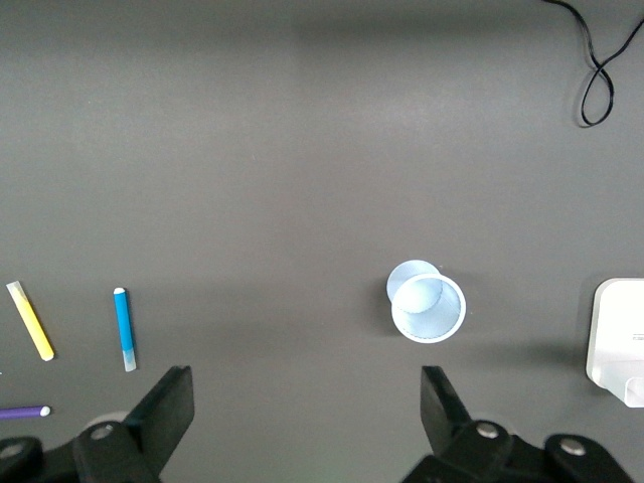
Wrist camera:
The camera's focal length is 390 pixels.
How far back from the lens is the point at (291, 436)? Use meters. 0.627
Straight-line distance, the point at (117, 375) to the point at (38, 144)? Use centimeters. 36.7
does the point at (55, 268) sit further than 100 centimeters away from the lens No.
